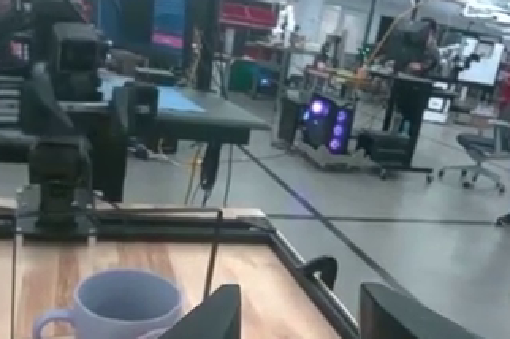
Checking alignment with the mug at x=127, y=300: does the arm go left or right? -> left
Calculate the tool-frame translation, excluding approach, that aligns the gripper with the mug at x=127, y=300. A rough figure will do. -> left by 5 in / down by 7 in
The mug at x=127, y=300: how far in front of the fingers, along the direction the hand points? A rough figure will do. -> 12 in
